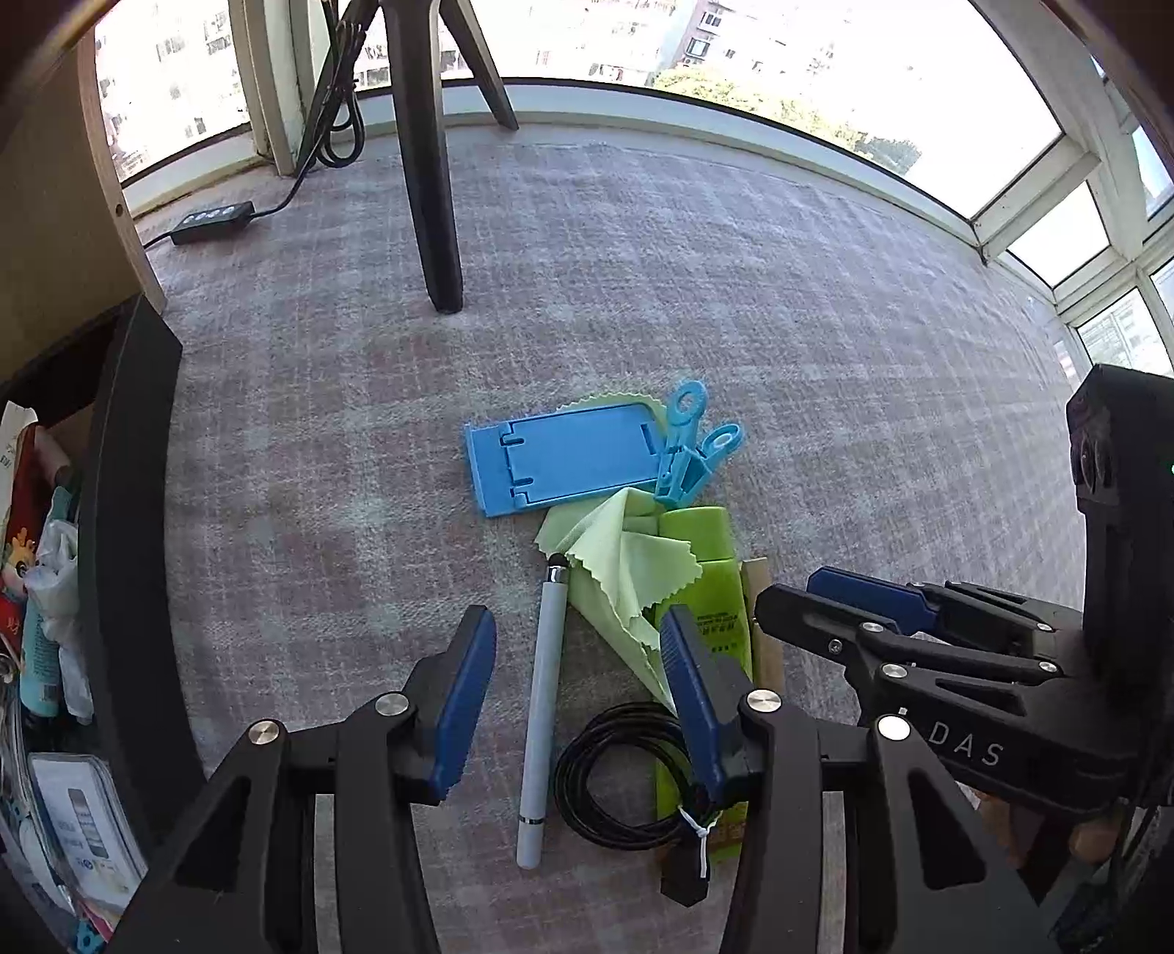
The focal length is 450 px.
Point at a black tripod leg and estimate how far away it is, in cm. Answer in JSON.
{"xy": [422, 133], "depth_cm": 12.5}
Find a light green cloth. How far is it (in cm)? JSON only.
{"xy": [625, 568], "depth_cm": 14.1}
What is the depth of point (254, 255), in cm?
17.3
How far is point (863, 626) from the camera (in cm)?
10.9
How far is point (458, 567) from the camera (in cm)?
15.8
